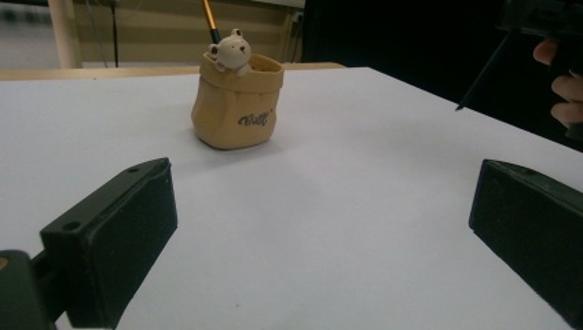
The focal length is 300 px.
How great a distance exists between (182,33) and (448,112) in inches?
57.39

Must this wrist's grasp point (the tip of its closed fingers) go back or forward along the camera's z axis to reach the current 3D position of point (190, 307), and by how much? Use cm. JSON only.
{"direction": "forward", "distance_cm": 4.2}

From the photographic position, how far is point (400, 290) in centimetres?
18.9

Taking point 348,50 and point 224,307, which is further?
point 348,50

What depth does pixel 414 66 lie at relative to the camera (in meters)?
1.06

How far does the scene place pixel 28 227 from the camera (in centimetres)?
17.2

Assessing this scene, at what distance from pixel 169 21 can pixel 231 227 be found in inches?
62.97

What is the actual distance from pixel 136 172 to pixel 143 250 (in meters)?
0.02

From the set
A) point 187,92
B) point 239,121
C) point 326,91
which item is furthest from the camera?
point 326,91

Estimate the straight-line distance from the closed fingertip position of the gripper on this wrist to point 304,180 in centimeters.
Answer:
16.1

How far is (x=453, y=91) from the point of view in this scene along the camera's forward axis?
3.096ft

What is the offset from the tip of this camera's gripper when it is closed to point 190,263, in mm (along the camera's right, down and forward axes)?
(-69, 56, 63)

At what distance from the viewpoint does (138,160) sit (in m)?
0.25

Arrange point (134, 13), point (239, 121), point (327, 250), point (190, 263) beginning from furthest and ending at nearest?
1. point (134, 13)
2. point (239, 121)
3. point (327, 250)
4. point (190, 263)

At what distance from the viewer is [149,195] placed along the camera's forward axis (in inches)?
2.92

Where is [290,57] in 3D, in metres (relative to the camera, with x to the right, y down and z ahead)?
(-0.003, -0.743, 2.049)

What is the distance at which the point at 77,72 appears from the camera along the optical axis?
1.354ft

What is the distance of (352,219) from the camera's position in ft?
0.79

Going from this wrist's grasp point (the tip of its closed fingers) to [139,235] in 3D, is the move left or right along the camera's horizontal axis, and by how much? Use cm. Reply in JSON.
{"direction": "left", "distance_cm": 4.6}

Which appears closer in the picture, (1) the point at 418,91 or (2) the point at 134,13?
(1) the point at 418,91

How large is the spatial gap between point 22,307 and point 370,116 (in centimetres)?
44.7

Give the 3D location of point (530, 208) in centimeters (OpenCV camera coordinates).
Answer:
(6.0, 1.1, 7.5)

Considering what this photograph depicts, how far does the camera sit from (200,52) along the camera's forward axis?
1682 mm

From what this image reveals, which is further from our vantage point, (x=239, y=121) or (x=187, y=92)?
(x=187, y=92)

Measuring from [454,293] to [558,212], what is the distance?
0.506ft

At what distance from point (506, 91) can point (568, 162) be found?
481mm

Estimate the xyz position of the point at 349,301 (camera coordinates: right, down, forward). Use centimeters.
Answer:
(3.4, 8.0, 17.4)
